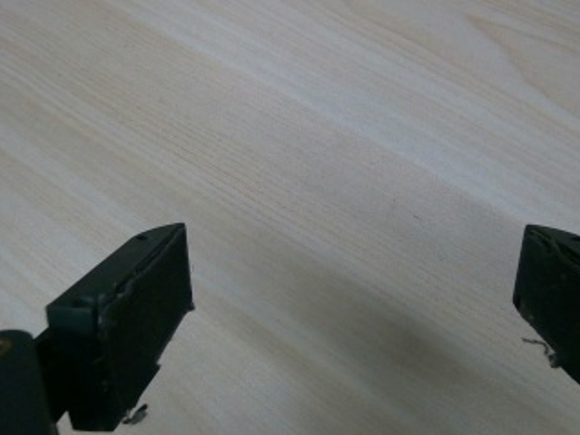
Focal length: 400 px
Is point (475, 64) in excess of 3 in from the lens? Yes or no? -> yes
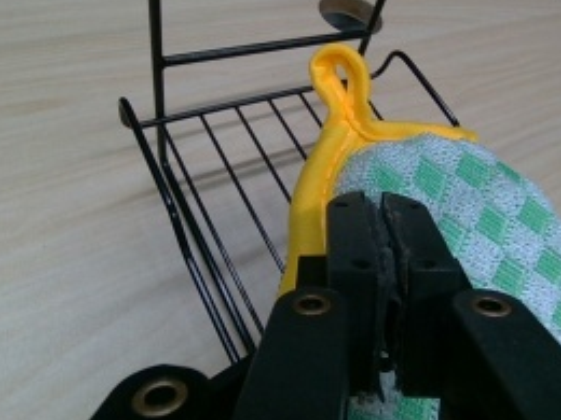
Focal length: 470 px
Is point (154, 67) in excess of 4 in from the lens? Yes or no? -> yes
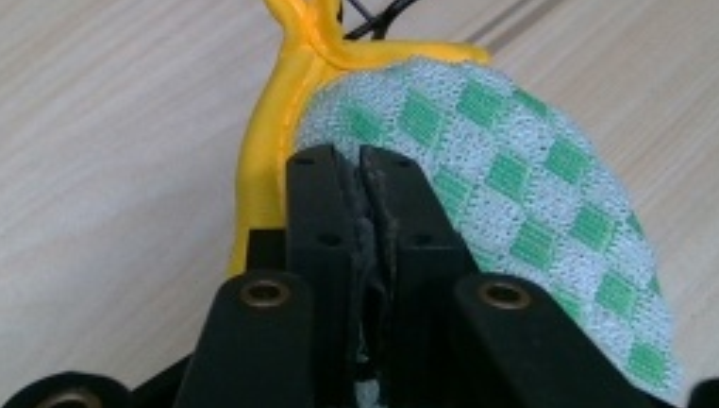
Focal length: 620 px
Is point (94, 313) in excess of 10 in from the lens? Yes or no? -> no
